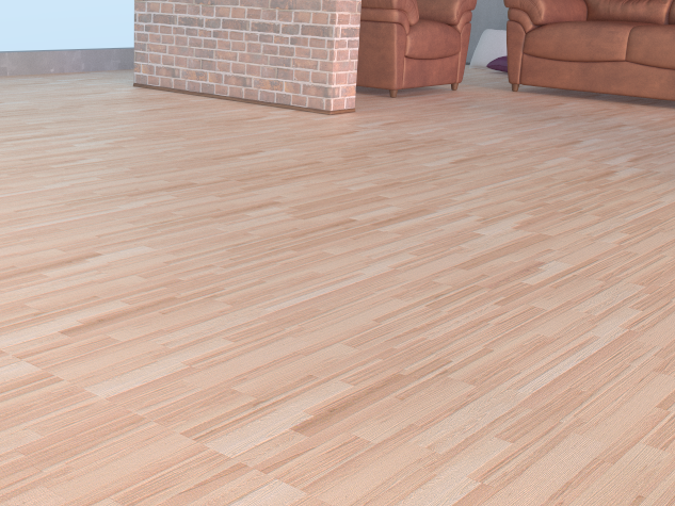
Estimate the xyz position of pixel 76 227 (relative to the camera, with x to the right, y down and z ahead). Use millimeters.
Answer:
(-640, -63, 2278)

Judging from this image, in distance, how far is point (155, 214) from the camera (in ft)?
8.03

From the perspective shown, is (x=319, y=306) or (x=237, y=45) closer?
(x=319, y=306)

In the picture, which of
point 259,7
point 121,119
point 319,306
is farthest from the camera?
point 259,7

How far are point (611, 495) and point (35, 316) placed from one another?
1011 mm

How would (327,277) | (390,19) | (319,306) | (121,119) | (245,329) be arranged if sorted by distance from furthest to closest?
(390,19) → (121,119) → (327,277) → (319,306) → (245,329)

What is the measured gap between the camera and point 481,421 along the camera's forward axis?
1.38 m

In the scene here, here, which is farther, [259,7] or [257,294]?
[259,7]

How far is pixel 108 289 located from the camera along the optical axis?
1.84 m

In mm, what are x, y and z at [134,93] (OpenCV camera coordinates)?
(-1092, -863, 5022)

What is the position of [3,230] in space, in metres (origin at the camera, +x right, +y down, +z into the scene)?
(-0.80, -0.05, 2.21)

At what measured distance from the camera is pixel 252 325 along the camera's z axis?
5.57 ft

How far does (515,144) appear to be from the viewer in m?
3.94

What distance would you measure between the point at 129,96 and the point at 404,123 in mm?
1491

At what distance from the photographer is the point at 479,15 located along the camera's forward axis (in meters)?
7.98

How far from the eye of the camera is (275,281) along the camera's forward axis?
196cm

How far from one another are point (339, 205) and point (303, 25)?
2.10 m

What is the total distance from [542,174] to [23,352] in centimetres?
222

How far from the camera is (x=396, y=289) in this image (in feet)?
6.43

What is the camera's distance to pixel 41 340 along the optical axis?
156 centimetres

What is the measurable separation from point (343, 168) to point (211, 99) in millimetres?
1898

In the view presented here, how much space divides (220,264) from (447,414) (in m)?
0.80

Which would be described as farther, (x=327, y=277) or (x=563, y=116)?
(x=563, y=116)
